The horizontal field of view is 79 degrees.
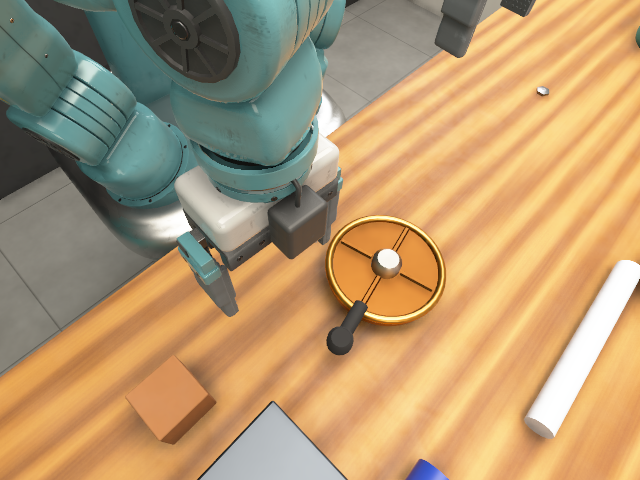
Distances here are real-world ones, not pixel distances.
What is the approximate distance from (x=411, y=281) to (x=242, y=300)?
8.14 inches

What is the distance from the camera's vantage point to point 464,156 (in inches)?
24.54

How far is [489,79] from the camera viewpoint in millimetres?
729

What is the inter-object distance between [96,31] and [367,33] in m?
1.737

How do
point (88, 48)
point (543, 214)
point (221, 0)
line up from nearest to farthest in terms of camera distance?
point (221, 0) → point (543, 214) → point (88, 48)

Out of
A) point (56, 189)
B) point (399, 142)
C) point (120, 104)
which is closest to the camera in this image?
point (120, 104)

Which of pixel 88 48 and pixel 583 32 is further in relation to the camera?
pixel 88 48

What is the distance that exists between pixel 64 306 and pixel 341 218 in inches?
43.50

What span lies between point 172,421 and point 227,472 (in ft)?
0.409

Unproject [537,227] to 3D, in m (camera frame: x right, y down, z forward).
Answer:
(0.310, -0.018, 0.558)

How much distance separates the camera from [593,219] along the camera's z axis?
571mm

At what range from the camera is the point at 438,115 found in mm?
670

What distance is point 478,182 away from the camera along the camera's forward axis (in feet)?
1.957

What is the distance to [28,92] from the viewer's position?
389 millimetres

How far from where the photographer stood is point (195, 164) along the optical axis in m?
0.637

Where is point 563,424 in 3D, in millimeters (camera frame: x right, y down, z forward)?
(264, 200, 424)

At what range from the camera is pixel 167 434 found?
0.357 m

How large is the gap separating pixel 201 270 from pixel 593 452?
0.446 metres

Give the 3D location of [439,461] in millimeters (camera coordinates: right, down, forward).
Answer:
(122, 226, 399)

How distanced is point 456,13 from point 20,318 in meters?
1.429

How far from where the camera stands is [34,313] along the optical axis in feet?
3.989

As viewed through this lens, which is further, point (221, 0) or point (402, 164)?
point (402, 164)
